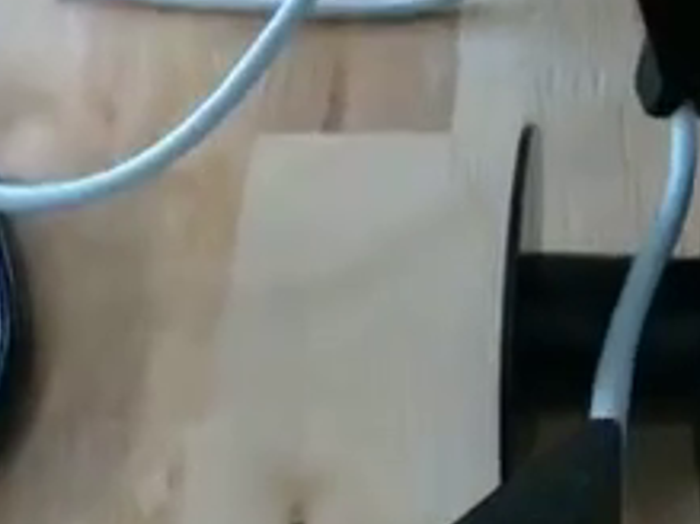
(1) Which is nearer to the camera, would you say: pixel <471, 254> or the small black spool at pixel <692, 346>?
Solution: The small black spool at pixel <692, 346>.
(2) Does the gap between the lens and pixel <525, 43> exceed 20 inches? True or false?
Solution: False.
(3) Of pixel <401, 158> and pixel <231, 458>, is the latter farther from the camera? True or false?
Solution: False.
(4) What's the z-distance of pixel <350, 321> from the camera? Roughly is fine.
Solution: 8 inches.
